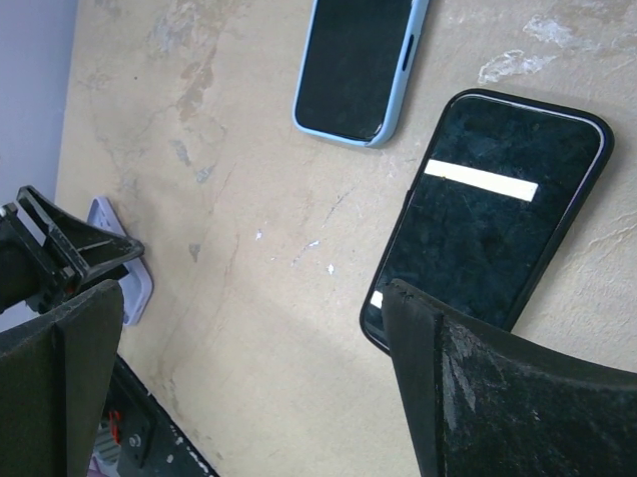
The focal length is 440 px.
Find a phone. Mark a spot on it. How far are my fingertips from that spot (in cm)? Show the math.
Where the fingertips would meet: pixel (252, 288), depth: about 15.0 cm
Phone: pixel (519, 151), depth: about 20.1 cm
Forward = object depth - fingertip depth = 20.1 - 15.0 = 5.1 cm
Right of the fingertips: about 12.4 cm
Down from the fingertips: about -5.8 cm
Distance = sqrt(forward^2 + right^2 + down^2) = sqrt(5.1^2 + 12.4^2 + (-5.8)^2) = 14.6 cm
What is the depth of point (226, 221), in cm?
36.7
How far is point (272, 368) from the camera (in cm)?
33.8
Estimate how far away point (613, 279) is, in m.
0.188
